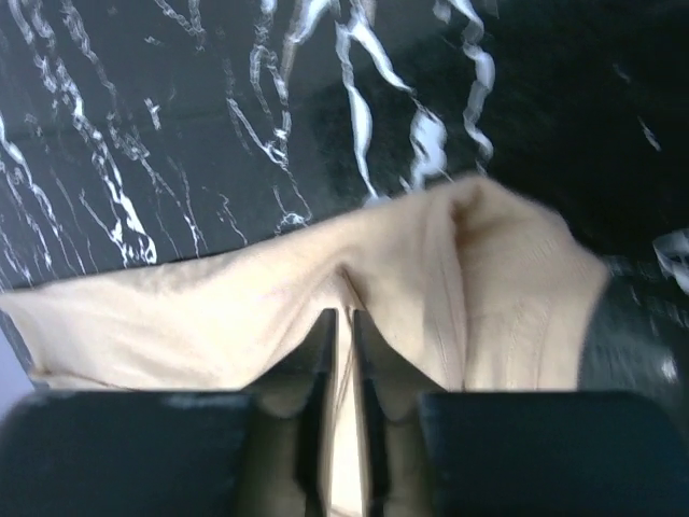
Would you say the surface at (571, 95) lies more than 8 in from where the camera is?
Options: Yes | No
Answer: No
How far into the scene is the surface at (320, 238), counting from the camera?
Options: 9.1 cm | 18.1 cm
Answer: 18.1 cm
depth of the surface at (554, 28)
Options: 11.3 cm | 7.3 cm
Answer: 11.3 cm
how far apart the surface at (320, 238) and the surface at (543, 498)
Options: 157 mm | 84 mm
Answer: 157 mm
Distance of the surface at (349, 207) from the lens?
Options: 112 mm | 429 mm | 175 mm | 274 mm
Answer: 175 mm
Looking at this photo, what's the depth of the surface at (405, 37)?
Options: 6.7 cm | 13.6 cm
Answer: 13.6 cm
